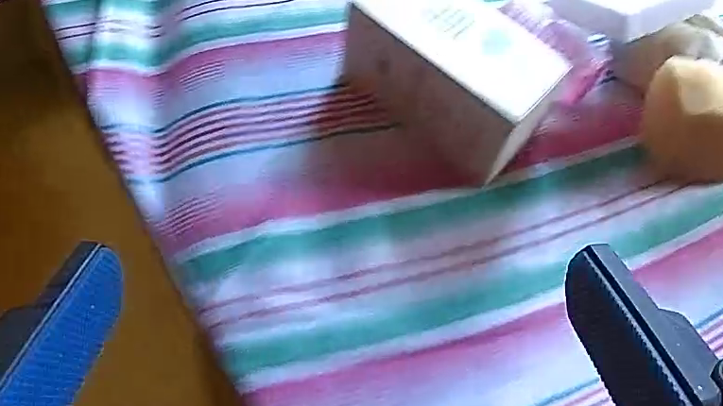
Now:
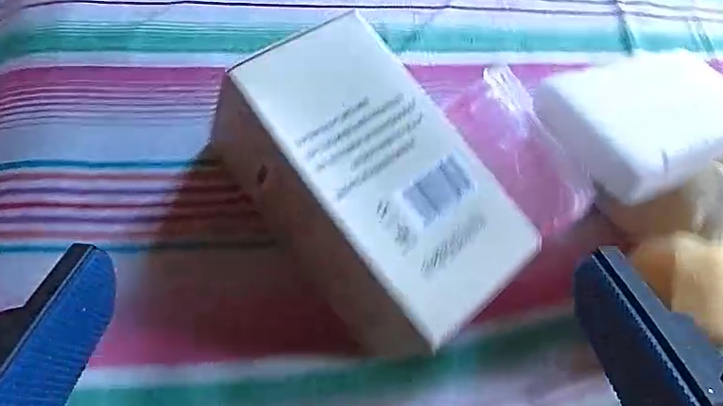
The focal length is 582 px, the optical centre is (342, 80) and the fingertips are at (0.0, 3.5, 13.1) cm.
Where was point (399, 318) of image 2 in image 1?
[493, 117]
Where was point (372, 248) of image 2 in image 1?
[466, 78]
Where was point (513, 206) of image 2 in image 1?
[549, 48]
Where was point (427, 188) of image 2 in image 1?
[491, 42]
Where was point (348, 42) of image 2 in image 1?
out of view
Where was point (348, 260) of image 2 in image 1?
[451, 93]
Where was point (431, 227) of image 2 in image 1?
[499, 61]
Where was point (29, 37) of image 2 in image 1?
[190, 36]
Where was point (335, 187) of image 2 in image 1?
[435, 46]
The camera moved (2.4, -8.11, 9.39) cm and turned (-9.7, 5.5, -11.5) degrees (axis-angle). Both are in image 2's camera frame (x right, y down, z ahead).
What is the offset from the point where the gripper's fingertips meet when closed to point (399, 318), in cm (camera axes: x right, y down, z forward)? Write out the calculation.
In image 1: (493, 117)
Lens distortion: large, but it mostly cancels out here
With the camera's turn undone = (493, 117) rotated by (9.7, -5.5, 11.5) degrees = (434, 42)
Shift in y = 42 - 318 = -276 px
Pixels from centre = 42 - 80 = -38 px
Depth = (focal length * move down - pixels from centre * move ahead) / shift = (582 * (-8.11) - (-38) * 9.39) / (-276) = (-4720.02 - (-356.82)) / (-276) = -4363.2 / (-276) = 15.8 cm
Right of the camera ~ 1.6 cm
Down from the camera ~ 6.9 cm
From the fingertips = (right, down, depth) - fingertips = (1.6, 6.9, 15.8) - (0.0, 3.5, 13.1) = (1.6, 3.4, 2.7) cm
Between the fingers? no
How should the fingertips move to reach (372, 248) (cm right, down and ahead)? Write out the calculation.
In image 1: (466, 78)
Lens distortion: small
With the camera's turn undone = (466, 78) rotated by (9.7, -5.5, 11.5) degrees = (418, -1)
Shift in y = -1 - 248 = -249 px
Pixels from centre = -1 - 80 = -81 px
Depth = (focal length * move down - pixels from centre * move ahead) / shift = (582 * (-8.11) - (-81) * 9.39) / (-249) = (-4720.02 - (-760.59)) / (-249) = -3959.43 / (-249) = 15.9 cm
Right of the camera = (x - centre x) * depth / focal length = (372 - 342) * 15.9 / 582 = 0.8 cm
Down from the camera = (y - centre y) * depth / focal length = (248 - 80) * 15.9 / 582 = 4.6 cm
From the fingertips = (right, down, depth) - fingertips = (0.8, 4.6, 15.9) - (0.0, 3.5, 13.1) = (0.8, 1.1, 2.8) cm
Between the fingers? no
